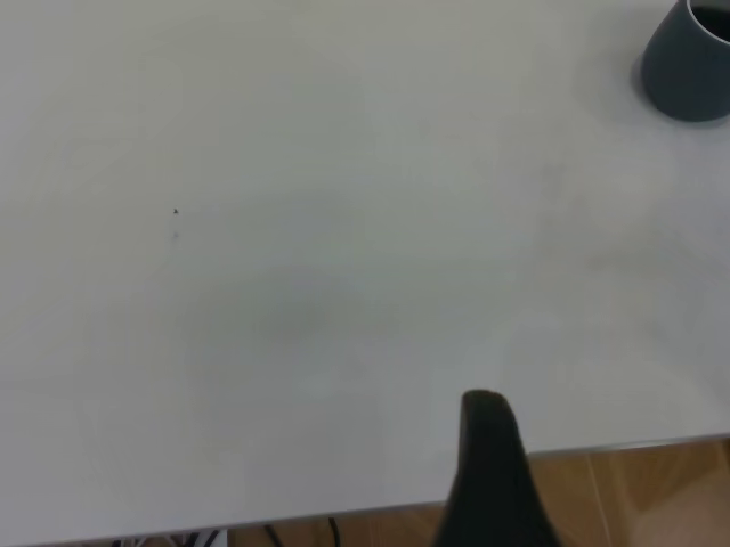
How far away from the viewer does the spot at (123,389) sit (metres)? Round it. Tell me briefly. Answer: From where the picture was taken, the spot at (123,389) is about 0.48 metres away.
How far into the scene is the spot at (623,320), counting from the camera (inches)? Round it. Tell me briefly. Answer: The camera sees the spot at (623,320) at a depth of 20 inches.
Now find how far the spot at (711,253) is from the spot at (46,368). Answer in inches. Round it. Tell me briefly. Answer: Measured in 3D, the distance from the spot at (46,368) to the spot at (711,253) is 19 inches.
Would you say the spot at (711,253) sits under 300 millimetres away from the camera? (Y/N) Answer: N
